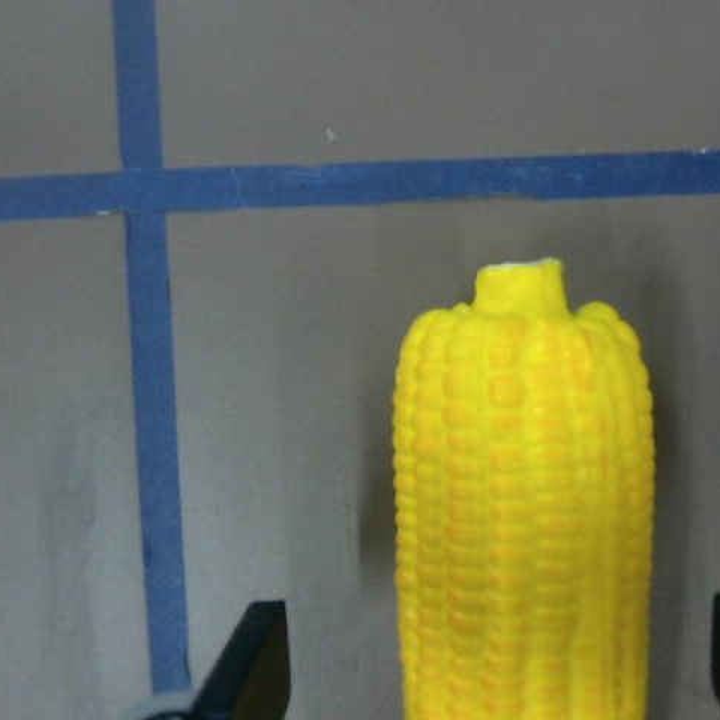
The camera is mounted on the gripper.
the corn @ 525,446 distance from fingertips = 5.8 centimeters
